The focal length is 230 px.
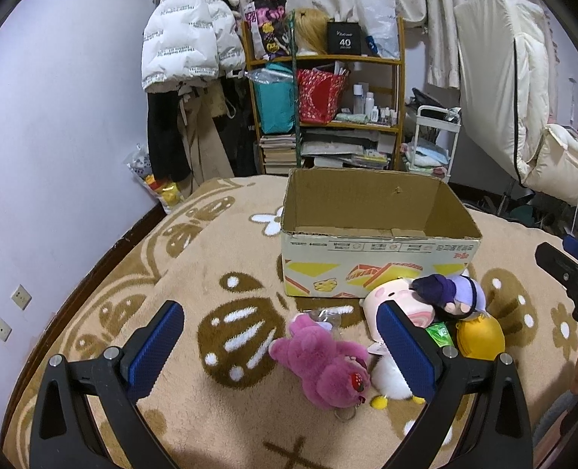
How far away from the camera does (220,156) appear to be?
41.92 inches

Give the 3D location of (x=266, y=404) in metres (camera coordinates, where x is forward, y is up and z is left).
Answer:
(0.197, -0.178, 0.022)

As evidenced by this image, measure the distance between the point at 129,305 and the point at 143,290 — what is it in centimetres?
3.8

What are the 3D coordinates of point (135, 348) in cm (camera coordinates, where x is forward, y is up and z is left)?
(6.3, -4.1, 5.5)

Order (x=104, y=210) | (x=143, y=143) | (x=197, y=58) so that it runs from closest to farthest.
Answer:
(x=197, y=58), (x=104, y=210), (x=143, y=143)

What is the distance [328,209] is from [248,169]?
37.50 inches

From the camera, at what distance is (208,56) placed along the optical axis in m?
0.617

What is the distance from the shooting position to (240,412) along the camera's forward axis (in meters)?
0.189

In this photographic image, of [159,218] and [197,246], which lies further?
[159,218]

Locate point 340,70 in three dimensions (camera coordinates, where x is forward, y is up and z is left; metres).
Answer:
(0.806, 0.703, -0.227)

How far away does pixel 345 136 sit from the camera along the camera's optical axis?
3.434 ft

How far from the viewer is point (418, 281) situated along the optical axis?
0.729 feet

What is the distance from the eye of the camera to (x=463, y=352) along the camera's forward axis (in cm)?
18.6

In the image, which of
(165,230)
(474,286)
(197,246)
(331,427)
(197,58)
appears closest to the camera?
(331,427)

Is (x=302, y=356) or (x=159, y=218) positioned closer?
(x=302, y=356)

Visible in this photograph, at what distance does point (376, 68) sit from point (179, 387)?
55.09 inches

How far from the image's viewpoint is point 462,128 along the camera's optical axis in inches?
37.37

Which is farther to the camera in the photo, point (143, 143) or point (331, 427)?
point (143, 143)

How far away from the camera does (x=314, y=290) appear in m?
0.282

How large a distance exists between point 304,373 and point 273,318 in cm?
9.2

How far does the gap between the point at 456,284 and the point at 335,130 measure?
38.93 inches

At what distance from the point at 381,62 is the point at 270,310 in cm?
105.2

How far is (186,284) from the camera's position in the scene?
316mm
